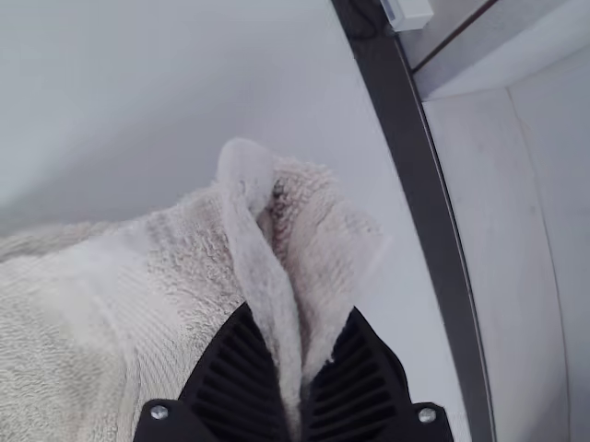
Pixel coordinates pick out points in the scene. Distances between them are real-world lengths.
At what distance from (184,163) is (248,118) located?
2.8cm

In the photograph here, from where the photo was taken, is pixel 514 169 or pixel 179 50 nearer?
pixel 179 50

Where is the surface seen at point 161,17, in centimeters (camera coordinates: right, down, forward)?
(-4.9, -7.6, 15.8)

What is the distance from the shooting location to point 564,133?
47.1 cm

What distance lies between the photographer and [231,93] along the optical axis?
16.6 centimetres

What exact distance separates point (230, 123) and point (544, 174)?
1.551ft

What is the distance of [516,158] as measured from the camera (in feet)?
1.778

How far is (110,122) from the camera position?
0.157 metres

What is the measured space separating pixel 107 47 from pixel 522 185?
507 mm

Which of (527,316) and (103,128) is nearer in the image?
(103,128)

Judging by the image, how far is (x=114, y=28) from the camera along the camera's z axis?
6.16 inches

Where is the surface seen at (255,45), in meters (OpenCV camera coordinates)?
(-0.016, -0.066, 0.167)

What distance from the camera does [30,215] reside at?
0.156 m

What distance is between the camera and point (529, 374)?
54.9cm

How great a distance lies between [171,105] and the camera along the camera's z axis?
0.159 m

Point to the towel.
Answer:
(176,296)

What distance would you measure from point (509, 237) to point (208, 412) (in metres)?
0.514

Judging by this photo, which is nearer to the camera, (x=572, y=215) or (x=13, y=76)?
(x=13, y=76)
